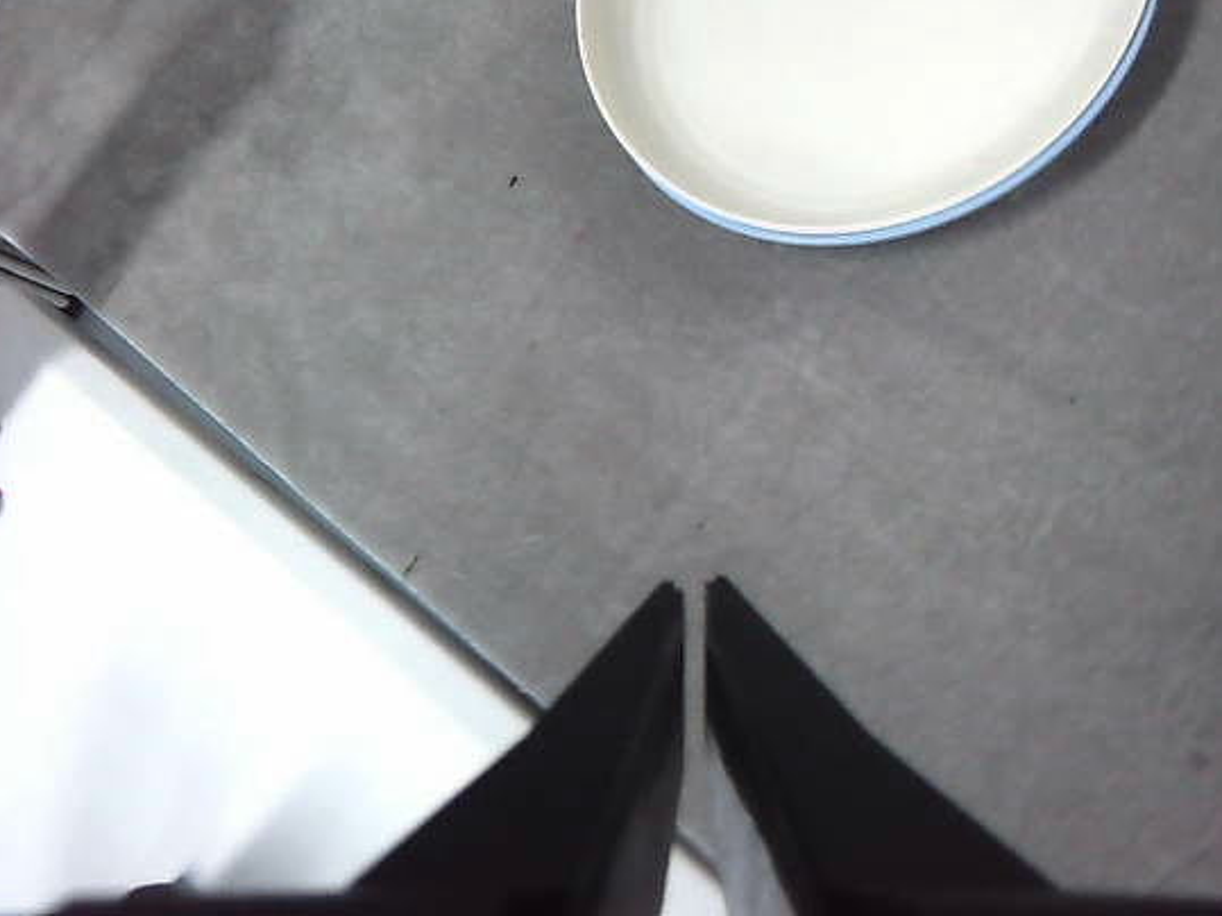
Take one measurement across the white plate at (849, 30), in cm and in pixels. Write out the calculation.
Physical span ≈ 19.5 cm
Edges: (579, 35), (1143, 35)
Span in pixels = 1143 - 579 = 564 px
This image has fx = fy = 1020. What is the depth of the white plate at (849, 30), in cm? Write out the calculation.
Depth = focal length * physical span / span in pixels = 1020 * 19.5 / 564 = 35.3 cm
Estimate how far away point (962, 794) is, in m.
0.300
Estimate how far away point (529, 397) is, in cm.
38.8
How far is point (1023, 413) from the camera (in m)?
0.324
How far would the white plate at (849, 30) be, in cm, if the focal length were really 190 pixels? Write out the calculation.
Depth = focal length * physical span / span in pixels = 190 * 19.5 / 564 = 6.6 cm
